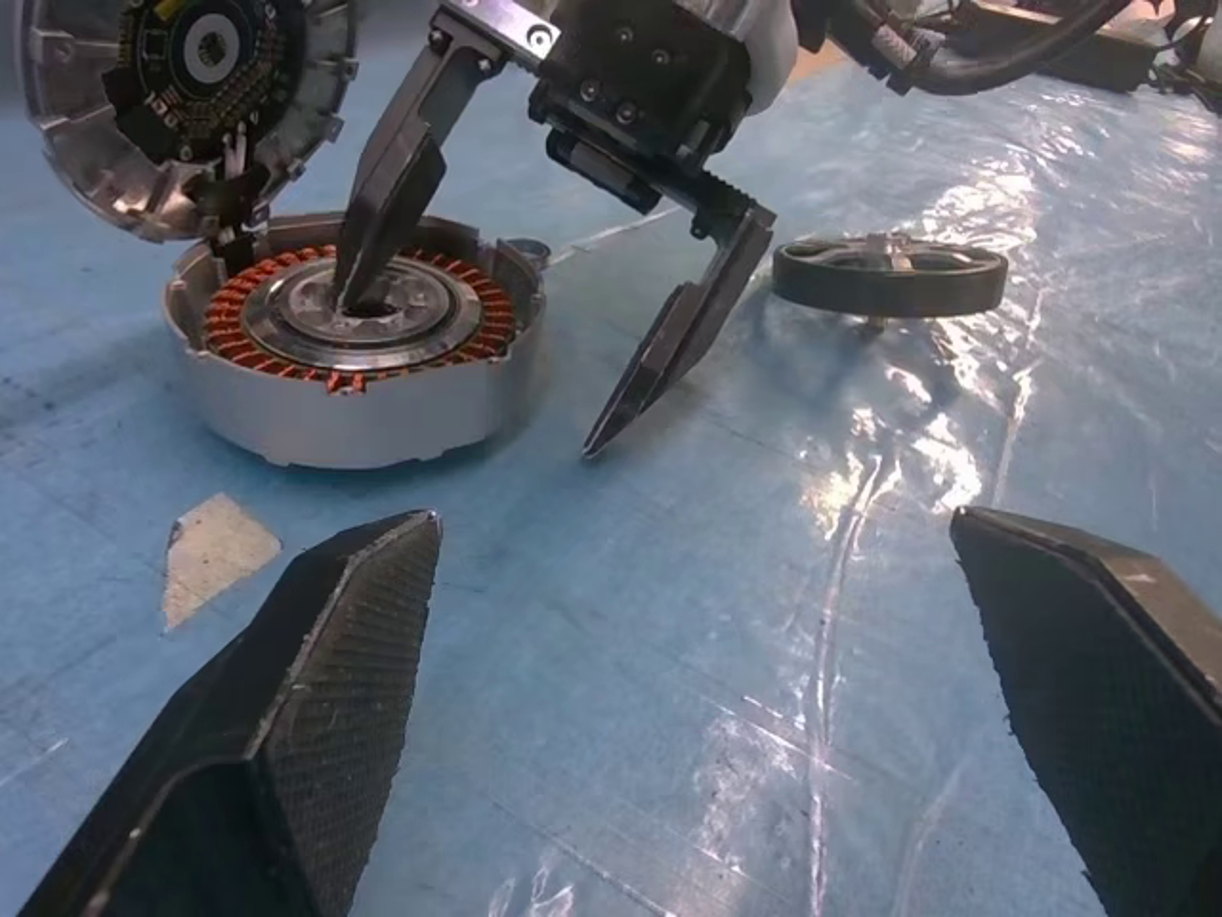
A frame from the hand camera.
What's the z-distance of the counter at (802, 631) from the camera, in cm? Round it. 17 centimeters
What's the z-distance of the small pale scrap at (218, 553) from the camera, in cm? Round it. 17 centimeters
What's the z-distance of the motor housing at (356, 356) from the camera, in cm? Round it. 18 centimeters
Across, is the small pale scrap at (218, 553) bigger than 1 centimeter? Yes
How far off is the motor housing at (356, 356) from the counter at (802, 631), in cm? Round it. 12 centimeters
